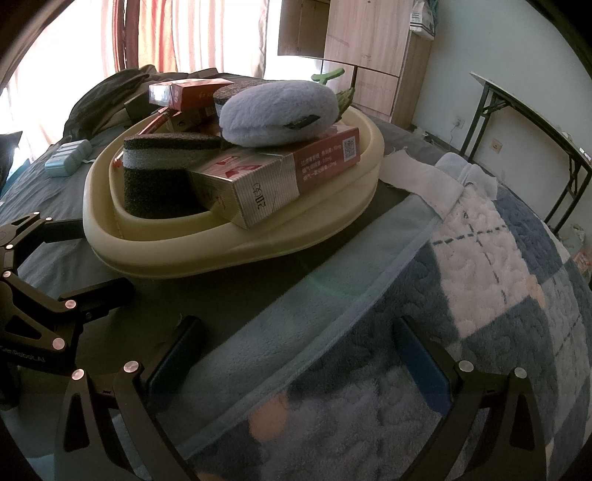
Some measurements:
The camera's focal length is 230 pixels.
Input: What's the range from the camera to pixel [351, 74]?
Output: 1330 mm.
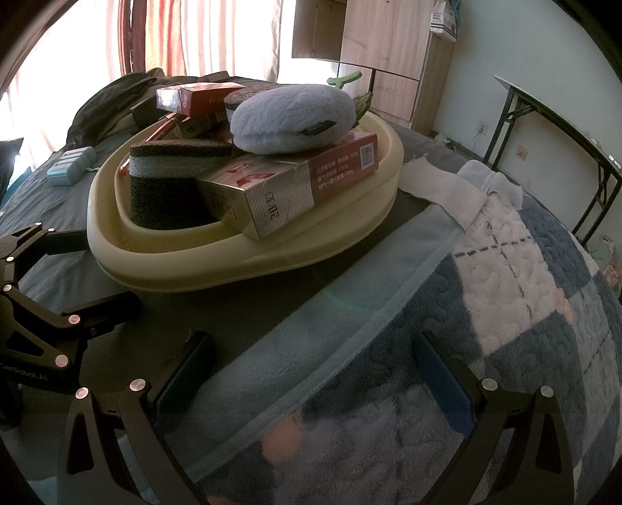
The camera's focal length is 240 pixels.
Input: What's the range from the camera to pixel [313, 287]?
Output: 133 mm.
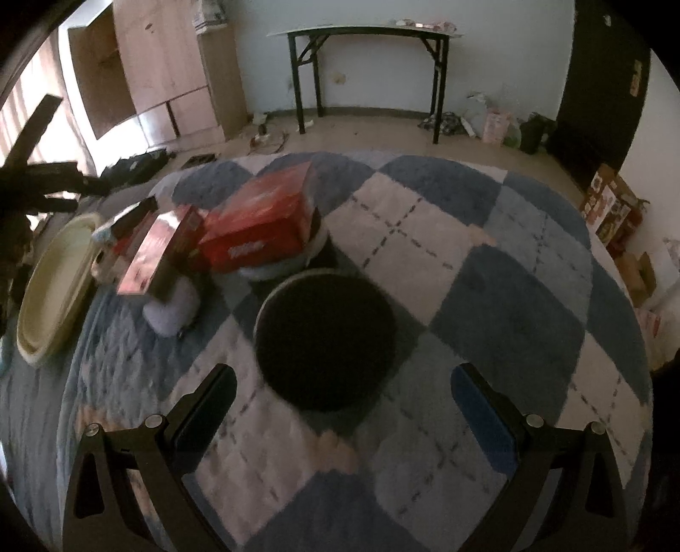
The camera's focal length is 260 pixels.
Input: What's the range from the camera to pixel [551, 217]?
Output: 229 mm.
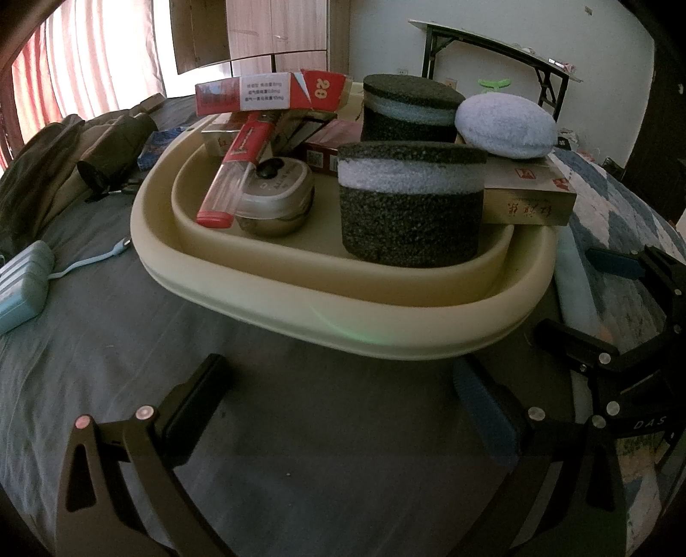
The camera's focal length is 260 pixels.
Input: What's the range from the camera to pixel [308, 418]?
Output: 97 mm.
